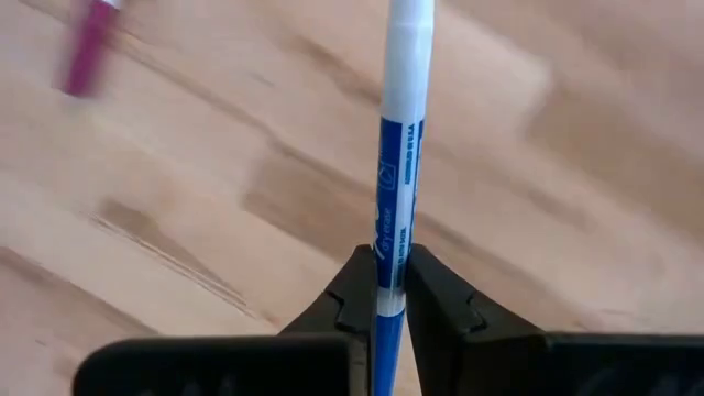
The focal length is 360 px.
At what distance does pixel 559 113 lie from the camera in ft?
0.554

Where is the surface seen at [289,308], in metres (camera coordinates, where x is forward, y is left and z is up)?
(0.192, 0.037, -0.060)

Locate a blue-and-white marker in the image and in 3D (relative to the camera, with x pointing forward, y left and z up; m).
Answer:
(398, 144), at (0.078, -0.009, 0.012)

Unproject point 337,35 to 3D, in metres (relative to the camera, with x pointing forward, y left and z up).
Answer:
(0.170, 0.010, 0.078)

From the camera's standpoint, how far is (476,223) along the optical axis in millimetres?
179

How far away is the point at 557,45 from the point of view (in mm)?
164

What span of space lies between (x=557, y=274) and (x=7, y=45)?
0.303 m

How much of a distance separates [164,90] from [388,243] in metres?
0.153

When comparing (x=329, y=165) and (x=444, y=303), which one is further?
(x=329, y=165)

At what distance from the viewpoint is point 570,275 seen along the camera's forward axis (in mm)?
180

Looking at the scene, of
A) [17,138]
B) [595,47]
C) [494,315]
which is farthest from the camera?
[17,138]

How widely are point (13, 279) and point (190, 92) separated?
0.150 meters

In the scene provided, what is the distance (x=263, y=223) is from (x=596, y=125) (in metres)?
0.171

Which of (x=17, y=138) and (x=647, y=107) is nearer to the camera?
(x=647, y=107)

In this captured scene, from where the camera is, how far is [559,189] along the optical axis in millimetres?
174

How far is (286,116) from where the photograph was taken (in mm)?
177

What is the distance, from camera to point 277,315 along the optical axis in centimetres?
19.3

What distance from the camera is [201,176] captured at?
184 millimetres
